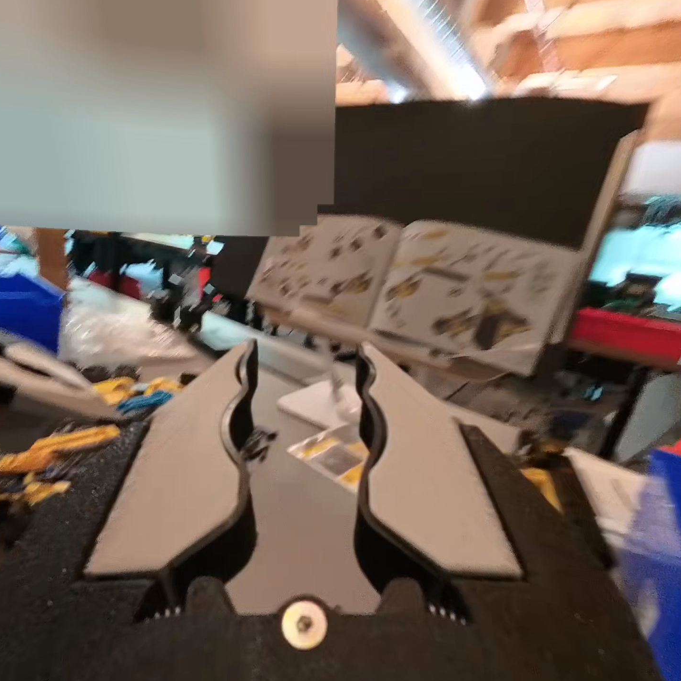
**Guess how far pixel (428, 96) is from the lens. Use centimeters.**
443.3cm

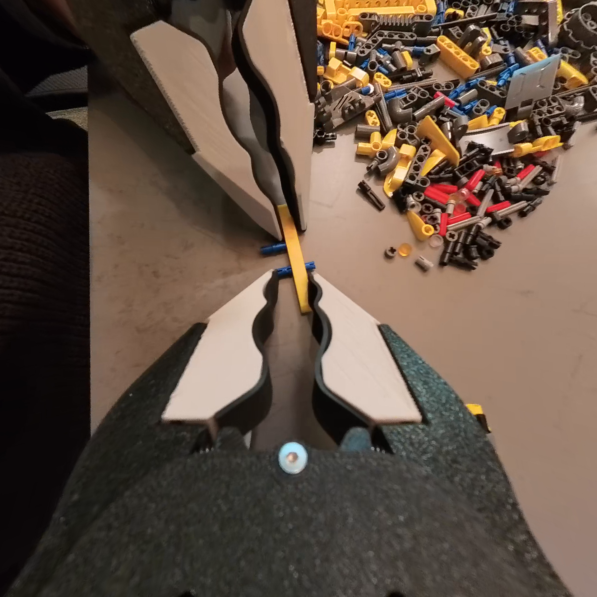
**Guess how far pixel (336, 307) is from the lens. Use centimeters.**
10.4cm

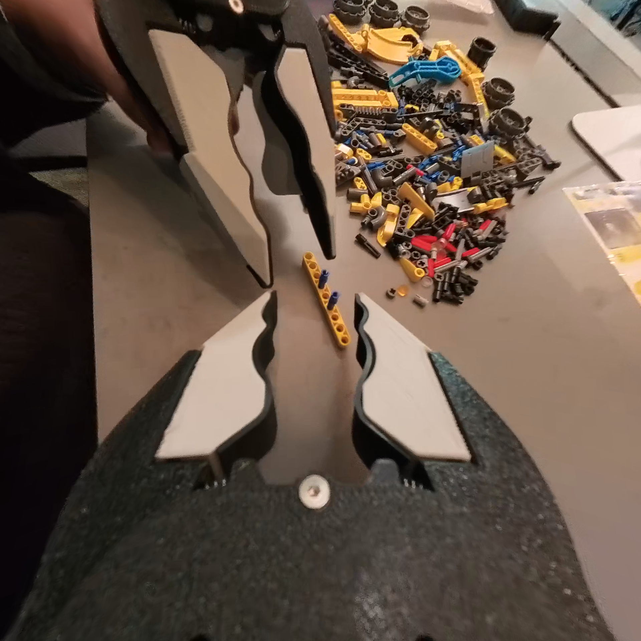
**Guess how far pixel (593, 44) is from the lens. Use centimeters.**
40.8cm

